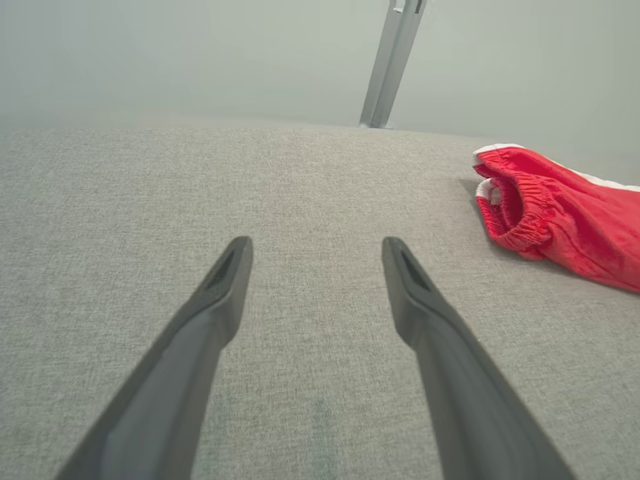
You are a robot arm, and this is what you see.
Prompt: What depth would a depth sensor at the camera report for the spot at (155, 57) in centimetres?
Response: approximately 54.7 cm

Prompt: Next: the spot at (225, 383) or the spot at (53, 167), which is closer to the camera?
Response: the spot at (225, 383)

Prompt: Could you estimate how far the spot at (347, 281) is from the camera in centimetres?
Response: approximately 21.4 cm

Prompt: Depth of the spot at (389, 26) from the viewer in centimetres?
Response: approximately 59.0 cm

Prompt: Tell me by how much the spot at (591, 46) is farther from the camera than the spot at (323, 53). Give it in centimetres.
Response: approximately 9.1 cm

